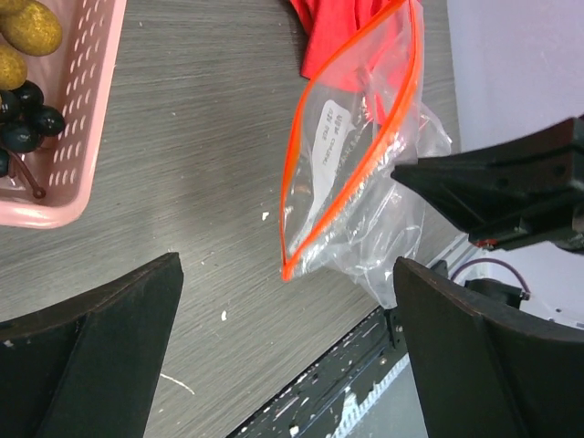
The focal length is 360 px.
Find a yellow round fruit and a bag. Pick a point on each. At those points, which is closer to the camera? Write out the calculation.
Yellow round fruit: at (16, 77), depth ≈ 17.9 cm
Bag: at (358, 91), depth ≈ 26.0 cm
Depths: 17.9 < 26.0
Closer: yellow round fruit
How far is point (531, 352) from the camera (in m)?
0.064
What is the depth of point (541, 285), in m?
0.752
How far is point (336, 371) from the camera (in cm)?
45.7
